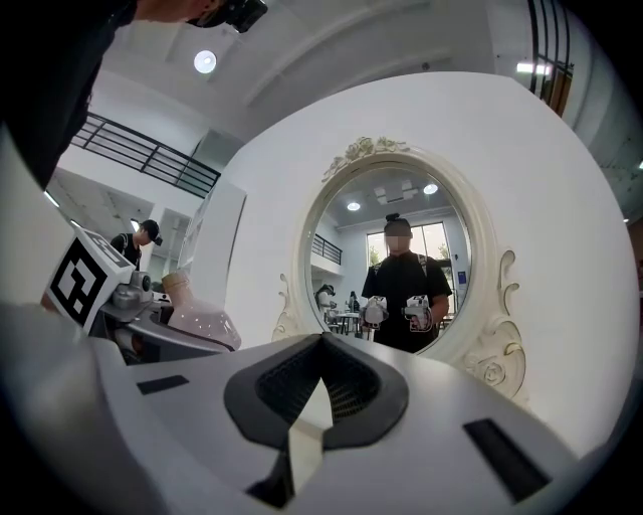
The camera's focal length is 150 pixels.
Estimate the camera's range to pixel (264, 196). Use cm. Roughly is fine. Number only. 83
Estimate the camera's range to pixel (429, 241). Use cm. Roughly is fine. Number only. 30
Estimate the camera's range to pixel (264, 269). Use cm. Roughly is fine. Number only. 62
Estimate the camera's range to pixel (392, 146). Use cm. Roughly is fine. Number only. 36
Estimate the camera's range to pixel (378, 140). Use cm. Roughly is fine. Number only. 38
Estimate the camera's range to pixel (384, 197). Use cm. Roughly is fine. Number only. 40
